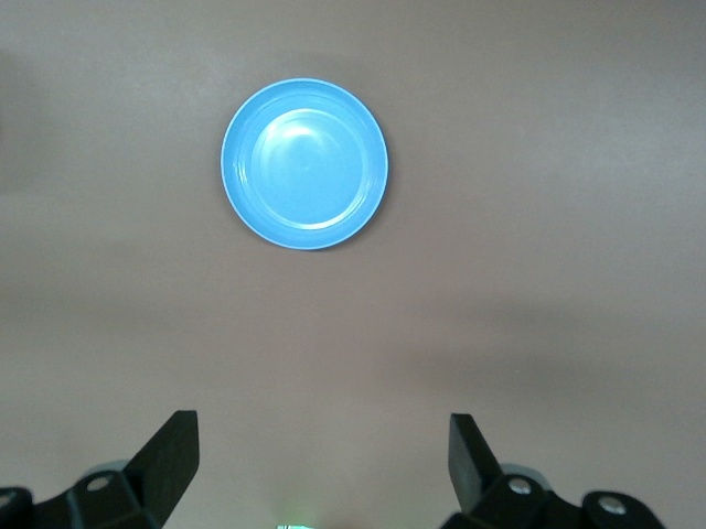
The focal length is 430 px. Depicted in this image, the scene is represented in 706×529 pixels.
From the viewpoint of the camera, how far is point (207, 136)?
0.522 m

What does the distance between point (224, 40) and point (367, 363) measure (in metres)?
0.439

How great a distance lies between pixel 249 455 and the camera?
607 millimetres

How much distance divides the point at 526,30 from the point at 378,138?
0.694 ft

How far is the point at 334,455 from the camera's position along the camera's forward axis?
60.4cm

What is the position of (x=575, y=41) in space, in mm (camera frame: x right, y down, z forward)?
(256, -262, 492)

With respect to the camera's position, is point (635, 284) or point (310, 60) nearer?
point (310, 60)

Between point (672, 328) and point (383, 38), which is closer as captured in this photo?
point (383, 38)

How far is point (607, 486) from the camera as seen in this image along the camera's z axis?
60.2 centimetres

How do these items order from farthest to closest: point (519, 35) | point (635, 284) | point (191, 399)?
point (191, 399)
point (635, 284)
point (519, 35)

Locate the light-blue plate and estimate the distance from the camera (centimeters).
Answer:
(306, 164), 52.3 centimeters

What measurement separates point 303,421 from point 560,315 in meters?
0.375

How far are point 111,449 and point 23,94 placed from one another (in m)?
0.487

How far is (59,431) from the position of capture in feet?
1.988

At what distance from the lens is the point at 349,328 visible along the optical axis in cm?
56.5

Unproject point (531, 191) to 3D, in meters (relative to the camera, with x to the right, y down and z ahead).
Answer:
(0.217, -0.093, 0.527)

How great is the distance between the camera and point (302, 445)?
602mm

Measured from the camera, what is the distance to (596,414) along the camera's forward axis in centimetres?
58.1
